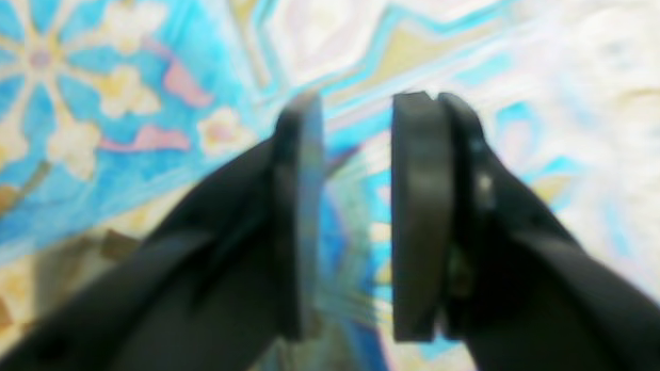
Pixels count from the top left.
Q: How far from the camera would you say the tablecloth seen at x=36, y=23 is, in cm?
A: About 16 cm.
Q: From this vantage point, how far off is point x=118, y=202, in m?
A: About 0.15 m.
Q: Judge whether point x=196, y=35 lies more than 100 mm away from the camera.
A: Yes.
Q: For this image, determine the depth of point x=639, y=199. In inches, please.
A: About 6 in.
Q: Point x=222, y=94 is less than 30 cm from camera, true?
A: Yes.
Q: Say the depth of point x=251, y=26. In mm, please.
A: About 158 mm.
